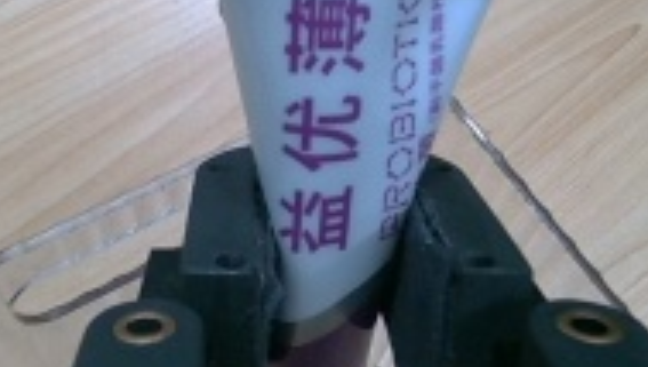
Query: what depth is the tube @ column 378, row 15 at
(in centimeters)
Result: 7.3 cm
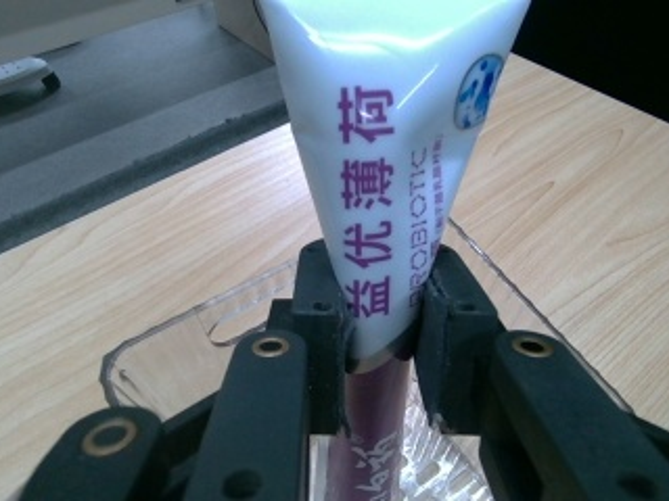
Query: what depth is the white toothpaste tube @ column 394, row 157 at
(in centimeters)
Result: 7.3 cm
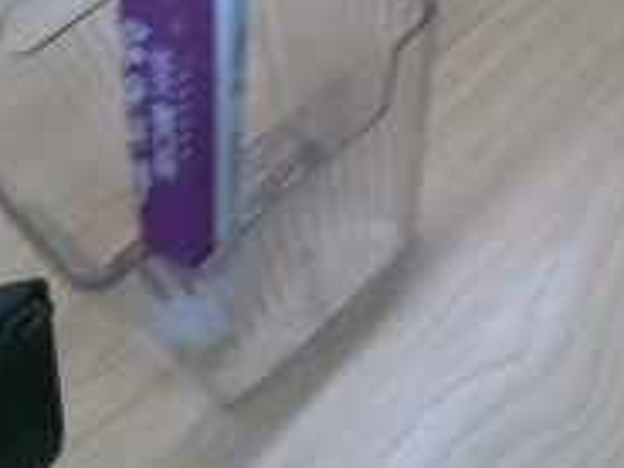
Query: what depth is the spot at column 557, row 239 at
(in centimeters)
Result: 26.2 cm
